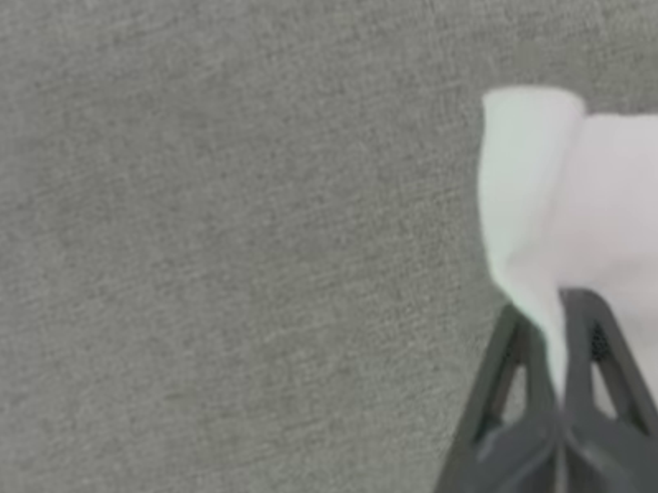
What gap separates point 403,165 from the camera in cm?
19.9

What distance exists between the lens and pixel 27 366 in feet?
0.795

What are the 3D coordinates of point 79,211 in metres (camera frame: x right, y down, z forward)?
(-0.062, -0.010, 0.235)

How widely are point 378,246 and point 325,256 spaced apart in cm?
1.4

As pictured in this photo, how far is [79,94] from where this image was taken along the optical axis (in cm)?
23.4

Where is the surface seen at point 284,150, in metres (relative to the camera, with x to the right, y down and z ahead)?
(-0.010, -0.024, 0.211)

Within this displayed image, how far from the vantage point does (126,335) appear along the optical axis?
9.06 inches

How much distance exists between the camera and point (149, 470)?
0.229 m

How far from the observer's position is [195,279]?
0.727 feet

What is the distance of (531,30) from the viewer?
0.609 feet

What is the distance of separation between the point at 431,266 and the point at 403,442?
0.141ft

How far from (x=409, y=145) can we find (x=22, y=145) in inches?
4.19

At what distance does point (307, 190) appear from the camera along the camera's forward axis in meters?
0.209

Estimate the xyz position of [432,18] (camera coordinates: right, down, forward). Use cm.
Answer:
(2.4, -5.5, 19.5)

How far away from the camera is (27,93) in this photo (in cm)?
24.1

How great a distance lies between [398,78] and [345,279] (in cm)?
5.1
